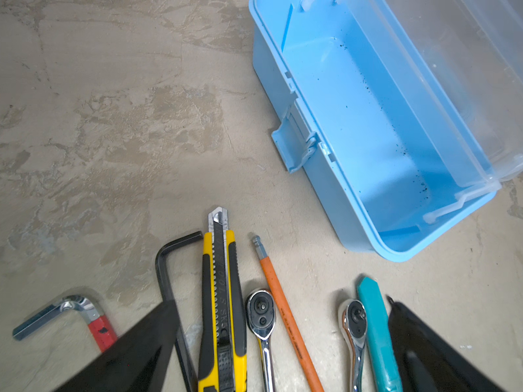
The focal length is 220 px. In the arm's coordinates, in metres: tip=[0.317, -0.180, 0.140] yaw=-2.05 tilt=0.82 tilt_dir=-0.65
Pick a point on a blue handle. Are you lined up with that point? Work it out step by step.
Blue handle: pixel (379, 342)
Spot straight below the gripper: (257, 293)
Error right in the image ≈ 0.118 m
Error up in the image ≈ -0.042 m
Image right, in the arm's axes = (cos(yaw), sin(yaw)) = (cos(-2.05), sin(-2.05)) = (-0.461, -0.887)
Image up, in the arm's axes = (-sin(yaw), cos(yaw)) = (0.887, -0.461)
Move = error right × image right + error up × image up = 0.118 × (-0.461, -0.887) + (-0.042) × (0.887, -0.461) = (-0.092, -0.085) m
New position = tip + move = (0.317, -0.180) + (-0.092, -0.085) = (0.225, -0.265) m
Length of the move = √((-0.092)² + (-0.085)²) = 0.125 m
Lined up (within 0.02 m)? 0.125 ≥ 0.02, so no
